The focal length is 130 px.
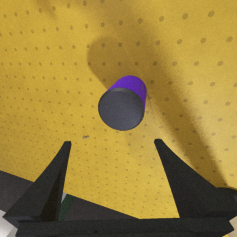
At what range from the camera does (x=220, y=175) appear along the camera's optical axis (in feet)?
1.12

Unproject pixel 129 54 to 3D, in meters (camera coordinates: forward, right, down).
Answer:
(0.256, 0.019, -0.127)

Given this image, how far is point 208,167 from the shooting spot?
0.34 metres

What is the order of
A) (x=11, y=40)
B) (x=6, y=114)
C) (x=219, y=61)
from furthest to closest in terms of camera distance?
(x=6, y=114) > (x=11, y=40) > (x=219, y=61)

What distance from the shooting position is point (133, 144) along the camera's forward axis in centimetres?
35.7

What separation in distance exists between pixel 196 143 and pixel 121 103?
0.760ft

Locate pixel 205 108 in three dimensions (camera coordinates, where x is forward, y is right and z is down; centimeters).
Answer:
(27.6, 17.1, -2.1)

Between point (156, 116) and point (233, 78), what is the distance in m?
0.14

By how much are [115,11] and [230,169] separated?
0.42 m

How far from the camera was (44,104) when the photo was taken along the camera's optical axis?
360 millimetres

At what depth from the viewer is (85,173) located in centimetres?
47.0

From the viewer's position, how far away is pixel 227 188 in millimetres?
355

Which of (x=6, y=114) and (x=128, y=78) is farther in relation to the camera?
(x=6, y=114)

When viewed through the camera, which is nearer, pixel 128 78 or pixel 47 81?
pixel 128 78

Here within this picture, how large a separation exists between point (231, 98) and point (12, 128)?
0.66 metres

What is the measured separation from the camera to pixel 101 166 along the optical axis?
1.407ft

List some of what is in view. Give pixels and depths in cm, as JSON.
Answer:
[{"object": "can", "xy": [124, 103], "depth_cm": 18.8}]

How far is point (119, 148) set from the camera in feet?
1.23
